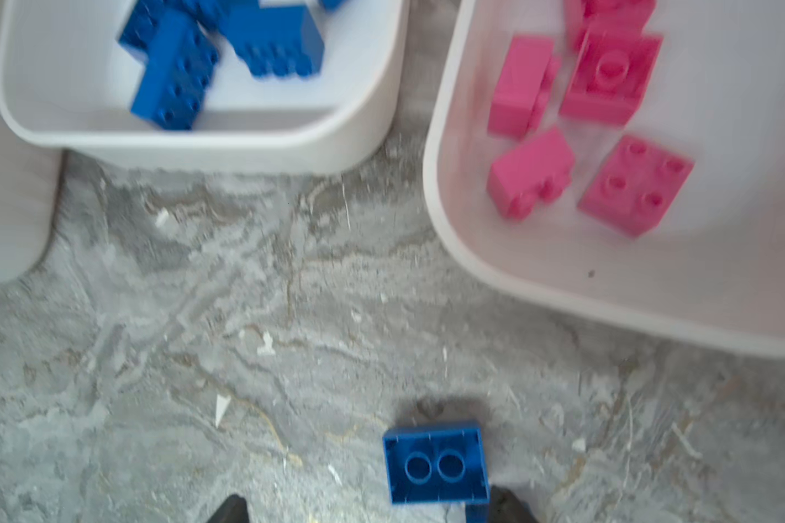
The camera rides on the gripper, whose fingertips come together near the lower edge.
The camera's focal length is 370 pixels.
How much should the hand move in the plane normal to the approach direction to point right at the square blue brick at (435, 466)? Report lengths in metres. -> Right: 0.039 metres, down: 0.063 metres
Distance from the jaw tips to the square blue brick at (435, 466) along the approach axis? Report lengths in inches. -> Roughly 2.6 inches
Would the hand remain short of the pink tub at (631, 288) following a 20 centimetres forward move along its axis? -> No
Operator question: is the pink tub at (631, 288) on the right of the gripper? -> Yes
